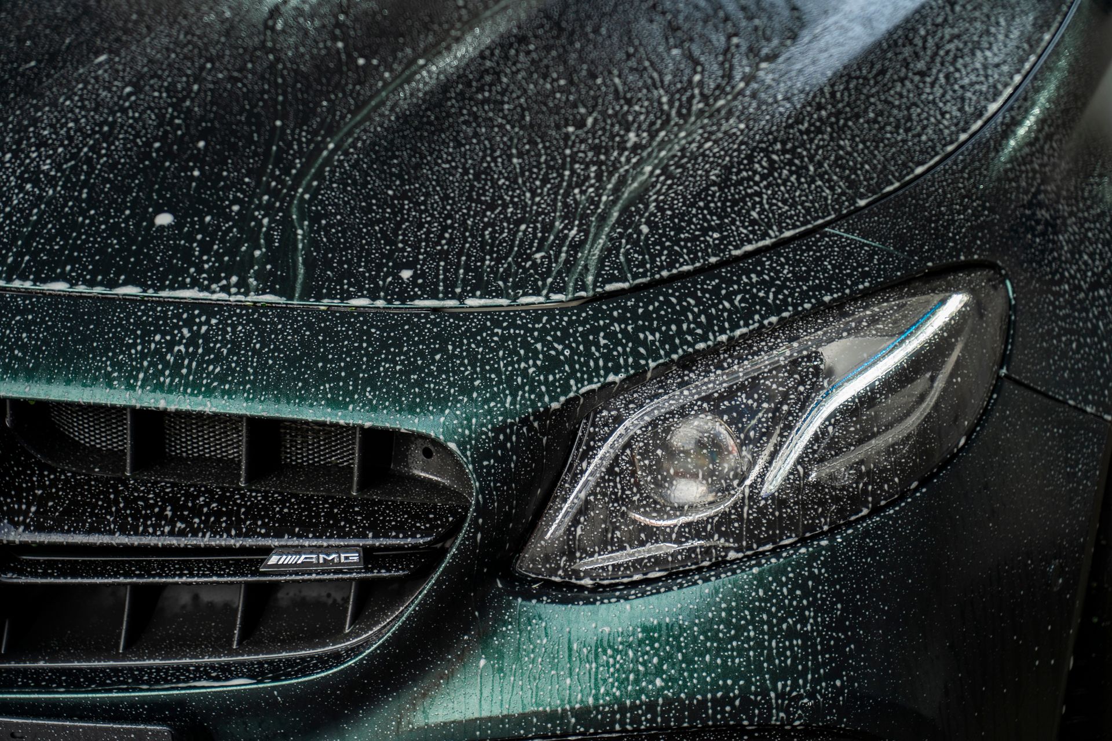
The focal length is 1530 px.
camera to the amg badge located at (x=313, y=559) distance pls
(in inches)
From where the picture was taken, the amg badge located at (x=313, y=559) is about 55.7 in away.
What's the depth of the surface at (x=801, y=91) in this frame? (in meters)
The camera is separated from the surface at (x=801, y=91) by 1.635 m.
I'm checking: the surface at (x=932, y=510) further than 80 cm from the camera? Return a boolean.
True
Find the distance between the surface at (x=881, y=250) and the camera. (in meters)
The surface at (x=881, y=250) is at a depth of 1.445 m.
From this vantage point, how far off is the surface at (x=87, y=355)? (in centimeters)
From where the picture was taken, the surface at (x=87, y=355) is about 138.7 cm away.
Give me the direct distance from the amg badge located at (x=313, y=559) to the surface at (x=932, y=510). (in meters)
From the amg badge located at (x=313, y=559) to the surface at (x=932, y=510) it is 0.567 m.
